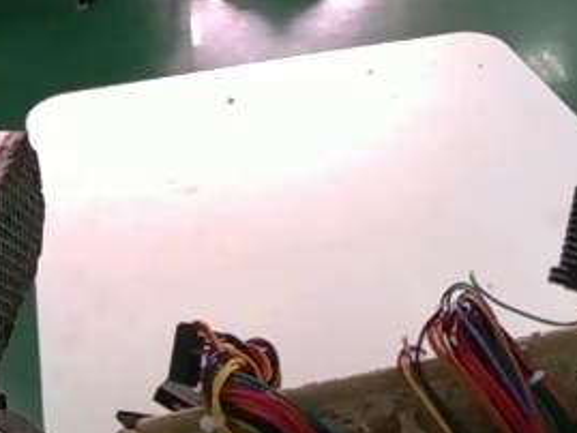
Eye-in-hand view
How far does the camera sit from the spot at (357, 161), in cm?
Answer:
88.1 cm
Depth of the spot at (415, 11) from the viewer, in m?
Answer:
2.512 m
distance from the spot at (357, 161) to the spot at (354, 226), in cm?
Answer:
9.2 cm
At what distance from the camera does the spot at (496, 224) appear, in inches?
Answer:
32.1 in
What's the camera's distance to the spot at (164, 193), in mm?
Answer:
854 mm
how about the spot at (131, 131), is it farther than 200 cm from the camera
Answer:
No
